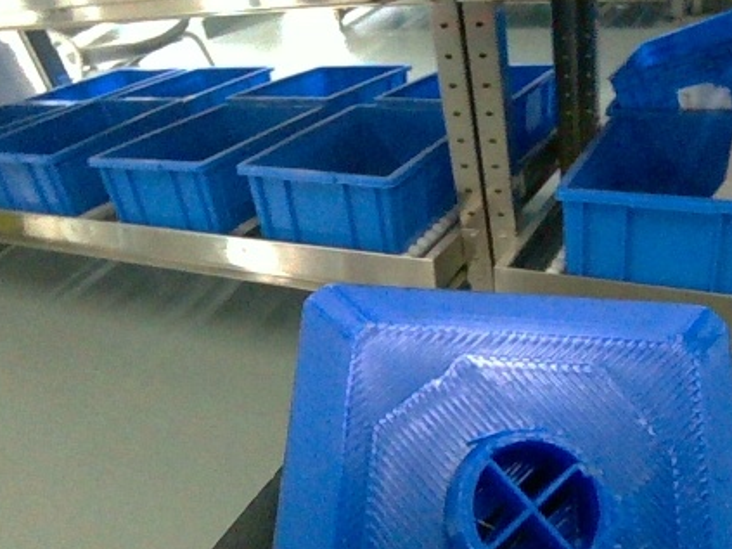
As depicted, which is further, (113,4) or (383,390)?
(113,4)

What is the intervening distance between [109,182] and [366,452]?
5.703ft

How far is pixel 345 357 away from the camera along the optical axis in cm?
6.9

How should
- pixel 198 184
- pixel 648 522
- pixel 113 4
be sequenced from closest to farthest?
pixel 648 522 → pixel 113 4 → pixel 198 184

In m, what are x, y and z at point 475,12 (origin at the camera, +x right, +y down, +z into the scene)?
(0.171, -0.408, 1.092)

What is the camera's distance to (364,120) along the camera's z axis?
5.831 ft

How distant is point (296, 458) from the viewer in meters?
0.069

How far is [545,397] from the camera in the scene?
6.6 centimetres

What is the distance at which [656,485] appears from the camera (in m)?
0.063

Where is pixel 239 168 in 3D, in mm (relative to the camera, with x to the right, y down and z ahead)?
(-249, -208, 1420)

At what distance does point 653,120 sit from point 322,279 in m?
0.760

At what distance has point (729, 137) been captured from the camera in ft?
4.426

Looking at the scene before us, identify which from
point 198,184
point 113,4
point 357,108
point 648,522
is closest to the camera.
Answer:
point 648,522

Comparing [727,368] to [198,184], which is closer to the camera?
[727,368]

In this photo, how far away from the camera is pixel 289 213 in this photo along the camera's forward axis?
1430mm

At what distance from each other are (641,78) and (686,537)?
156.0 cm

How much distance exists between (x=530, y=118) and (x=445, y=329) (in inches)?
70.46

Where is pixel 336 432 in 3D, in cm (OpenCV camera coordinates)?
(-0.3, 1.5, 6.7)

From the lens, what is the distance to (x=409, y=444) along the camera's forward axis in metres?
0.066

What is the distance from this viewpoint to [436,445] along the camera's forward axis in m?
0.065

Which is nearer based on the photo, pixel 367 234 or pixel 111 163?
pixel 367 234

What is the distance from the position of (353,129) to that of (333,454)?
1.735 metres

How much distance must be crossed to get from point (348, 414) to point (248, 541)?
0.063 feet
